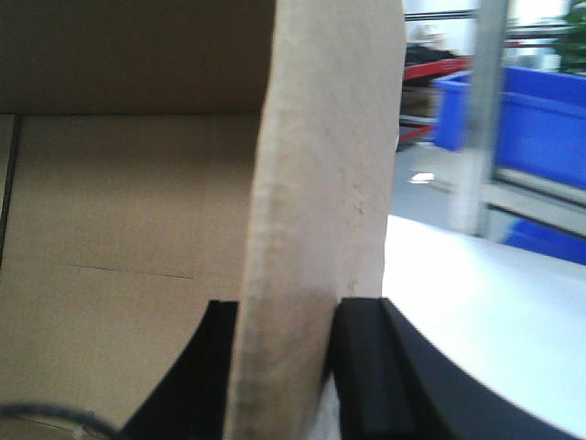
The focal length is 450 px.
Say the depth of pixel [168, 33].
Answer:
237 millimetres
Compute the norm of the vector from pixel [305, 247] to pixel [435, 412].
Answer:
33 millimetres
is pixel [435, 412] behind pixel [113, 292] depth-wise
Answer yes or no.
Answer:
no
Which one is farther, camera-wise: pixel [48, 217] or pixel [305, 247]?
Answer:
pixel [48, 217]
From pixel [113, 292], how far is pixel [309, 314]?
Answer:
320 millimetres
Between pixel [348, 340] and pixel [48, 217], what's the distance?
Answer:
369 millimetres
